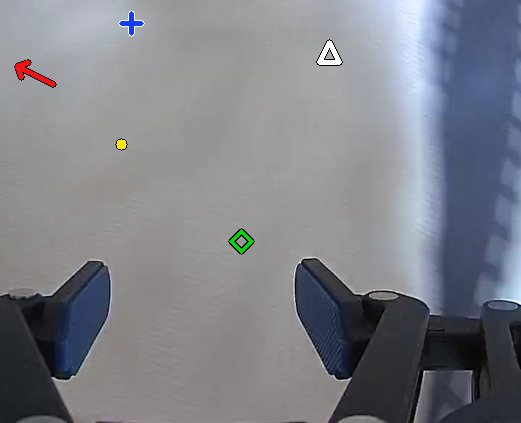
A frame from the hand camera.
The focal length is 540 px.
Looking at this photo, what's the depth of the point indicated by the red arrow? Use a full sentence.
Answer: From the lens, the point indicated by the red arrow is about 320 millimeters away.
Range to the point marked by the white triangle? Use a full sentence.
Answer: The point marked by the white triangle appears at a camera distance of 275 millimeters.
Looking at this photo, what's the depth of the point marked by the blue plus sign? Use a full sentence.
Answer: Along the camera's viewing axis, the point marked by the blue plus sign is 313 millimeters out.
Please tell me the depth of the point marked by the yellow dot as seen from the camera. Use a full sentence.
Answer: The point marked by the yellow dot sits 276 millimeters from the camera.
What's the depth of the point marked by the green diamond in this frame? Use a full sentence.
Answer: The point marked by the green diamond is at a depth of 248 millimeters.
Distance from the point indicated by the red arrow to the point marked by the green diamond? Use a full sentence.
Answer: The 3D distance between the point marked by the green diamond and the point indicated by the red arrow comes to 195 millimeters.
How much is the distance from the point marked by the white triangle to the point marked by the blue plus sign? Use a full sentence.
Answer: Going straight from the point marked by the white triangle to the point marked by the blue plus sign covers 125 millimeters.
